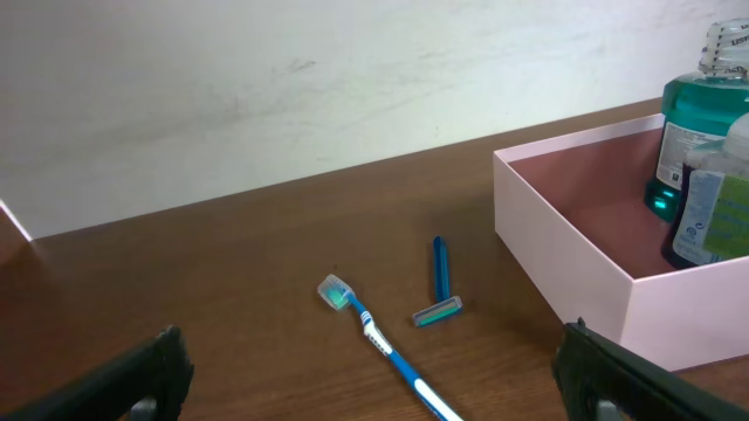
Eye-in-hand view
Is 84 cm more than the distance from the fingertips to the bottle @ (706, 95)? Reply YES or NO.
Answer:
YES
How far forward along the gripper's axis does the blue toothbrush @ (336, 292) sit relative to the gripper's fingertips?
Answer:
8.4 in
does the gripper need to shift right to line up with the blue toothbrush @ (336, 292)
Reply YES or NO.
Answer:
NO
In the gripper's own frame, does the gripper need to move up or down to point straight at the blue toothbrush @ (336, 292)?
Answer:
down
